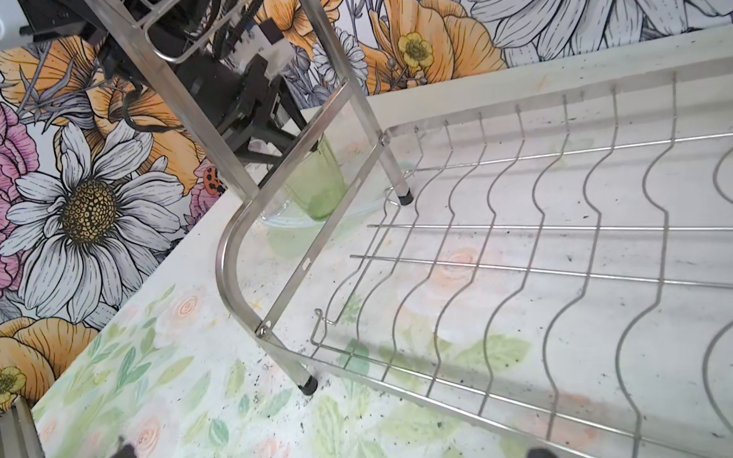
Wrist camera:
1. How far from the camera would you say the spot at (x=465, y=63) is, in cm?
approximately 63.5 cm
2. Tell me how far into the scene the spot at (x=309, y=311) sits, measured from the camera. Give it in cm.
approximately 41.2 cm
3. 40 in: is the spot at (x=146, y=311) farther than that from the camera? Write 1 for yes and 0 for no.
0
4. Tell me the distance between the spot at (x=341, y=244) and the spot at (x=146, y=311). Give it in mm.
approximately 344 mm
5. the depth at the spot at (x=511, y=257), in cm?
approximately 34.5 cm
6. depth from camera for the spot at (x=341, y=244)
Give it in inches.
approximately 18.4 in
